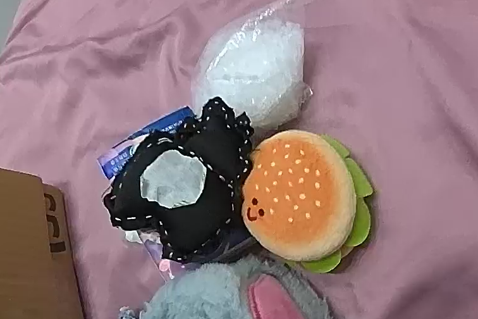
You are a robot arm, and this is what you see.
**Question:** Would the orange burger plush have to shift right in the image to move horizontally toward the black stitched toy?
**Answer:** no

**Question:** If we want the orange burger plush and the black stitched toy less likely to touch, which way should the black stitched toy be nudged sideways in the picture, left or right?
**Answer:** left

**Question:** If the picture were mirrored top-to-bottom, would the orange burger plush then sit nearer the bottom edge than the black stitched toy?
**Answer:** no

**Question:** If this photo were flipped upside down, would the orange burger plush appear below the black stitched toy?
**Answer:** no

